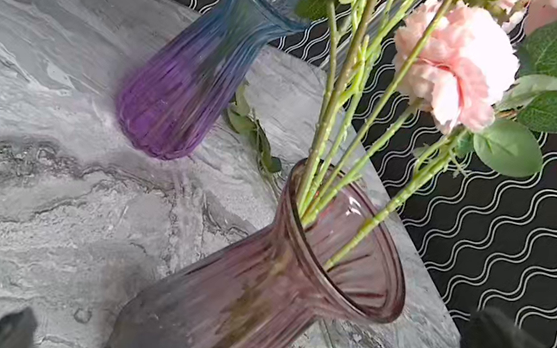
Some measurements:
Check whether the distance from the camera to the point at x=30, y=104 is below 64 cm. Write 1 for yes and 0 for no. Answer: 1
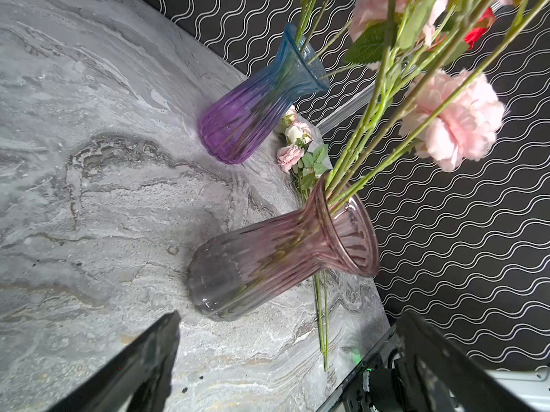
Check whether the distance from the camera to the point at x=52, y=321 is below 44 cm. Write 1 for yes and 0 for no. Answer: 1
